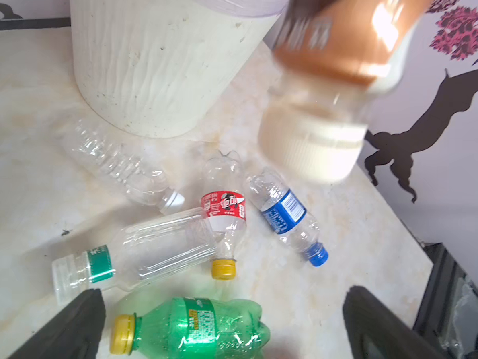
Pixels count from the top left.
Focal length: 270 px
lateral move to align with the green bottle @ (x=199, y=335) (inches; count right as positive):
-0.8
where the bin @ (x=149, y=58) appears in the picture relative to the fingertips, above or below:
above
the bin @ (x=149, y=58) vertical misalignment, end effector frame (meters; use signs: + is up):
0.042
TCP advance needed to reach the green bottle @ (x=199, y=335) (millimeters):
95
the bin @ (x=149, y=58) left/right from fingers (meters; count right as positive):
-0.072
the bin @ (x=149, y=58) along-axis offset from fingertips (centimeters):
23.0
